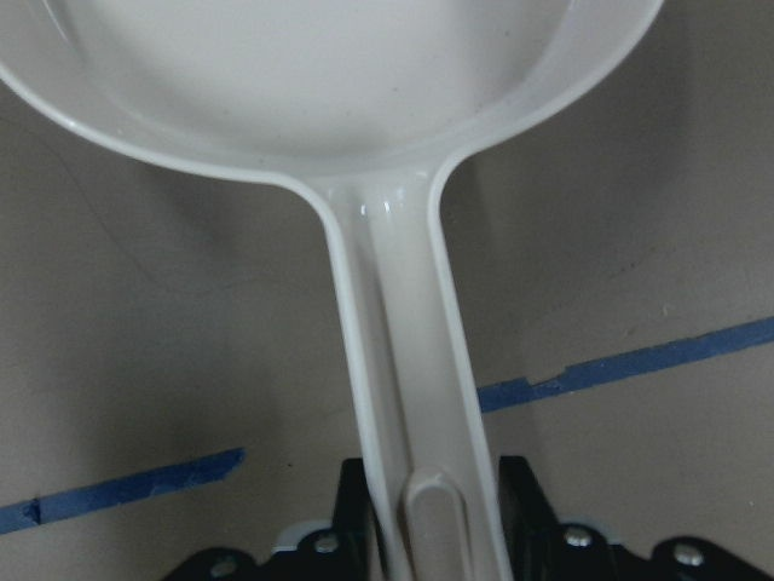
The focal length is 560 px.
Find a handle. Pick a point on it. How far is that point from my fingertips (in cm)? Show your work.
Where the fingertips would meet: at (433, 494), depth ≈ 16.0 cm
Handle: at (426, 454), depth ≈ 14.5 cm
Forward = object depth - fingertip depth = 14.5 - 16.0 = -1.5 cm
Right of the fingertips ≈ -0.3 cm
Down from the fingertips ≈ -1.6 cm
Straight-line distance = sqrt(forward^2 + right^2 + down^2) = sqrt((-1.5)^2 + (-0.3)^2 + (-1.6)^2) = 2.2 cm
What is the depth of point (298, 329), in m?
0.210
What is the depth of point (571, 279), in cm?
21.7
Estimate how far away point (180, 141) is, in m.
0.199
